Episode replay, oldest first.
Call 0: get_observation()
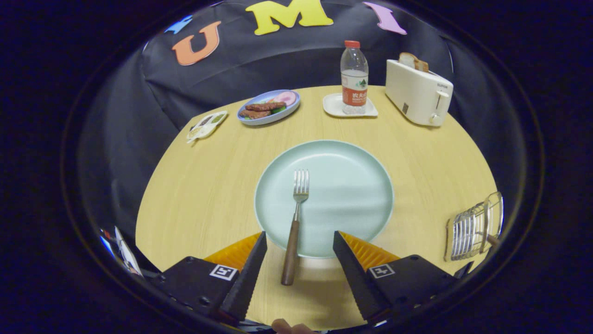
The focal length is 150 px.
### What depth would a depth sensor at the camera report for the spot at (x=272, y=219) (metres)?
0.215 meters.

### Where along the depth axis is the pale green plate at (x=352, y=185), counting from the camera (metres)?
0.233 meters.

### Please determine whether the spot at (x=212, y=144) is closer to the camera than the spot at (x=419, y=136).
No.

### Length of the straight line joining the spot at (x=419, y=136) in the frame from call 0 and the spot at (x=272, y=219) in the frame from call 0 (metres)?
0.389 meters.

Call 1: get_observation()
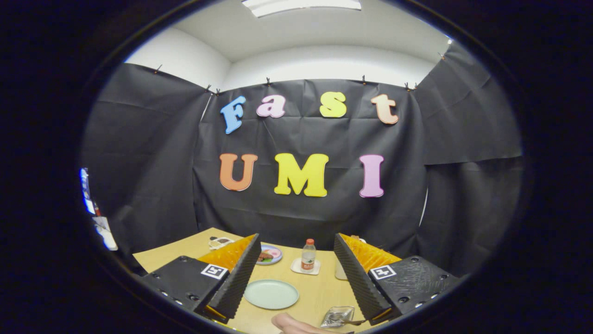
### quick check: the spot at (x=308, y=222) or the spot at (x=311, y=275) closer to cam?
The spot at (x=311, y=275).

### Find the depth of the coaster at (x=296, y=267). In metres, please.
0.580 meters.

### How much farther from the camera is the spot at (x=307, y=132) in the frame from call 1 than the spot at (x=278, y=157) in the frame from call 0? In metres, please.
0.774 meters.

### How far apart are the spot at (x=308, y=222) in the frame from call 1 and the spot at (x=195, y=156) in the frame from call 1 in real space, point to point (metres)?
1.152 meters.

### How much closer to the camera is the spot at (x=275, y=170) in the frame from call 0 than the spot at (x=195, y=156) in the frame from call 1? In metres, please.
0.835 meters.

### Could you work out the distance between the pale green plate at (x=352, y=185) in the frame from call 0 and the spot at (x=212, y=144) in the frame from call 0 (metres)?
0.406 meters.

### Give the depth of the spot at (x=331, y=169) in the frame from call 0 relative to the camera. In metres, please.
0.260 meters.

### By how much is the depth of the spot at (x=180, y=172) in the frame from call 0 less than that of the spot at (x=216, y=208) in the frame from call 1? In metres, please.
0.673 meters.

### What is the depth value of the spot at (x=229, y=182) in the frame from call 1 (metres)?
1.061 meters.

